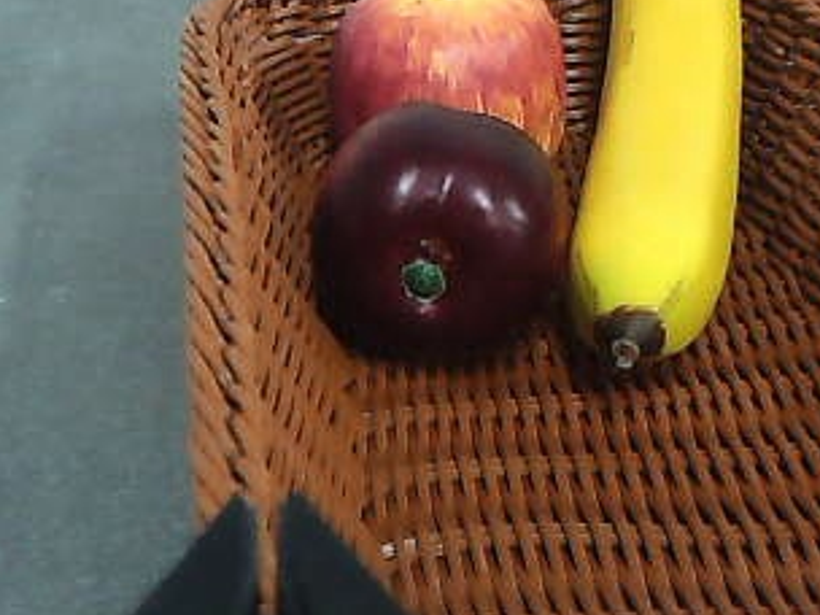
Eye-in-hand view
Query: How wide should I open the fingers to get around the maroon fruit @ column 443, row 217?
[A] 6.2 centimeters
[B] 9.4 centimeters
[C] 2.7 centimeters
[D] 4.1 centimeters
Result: [A]
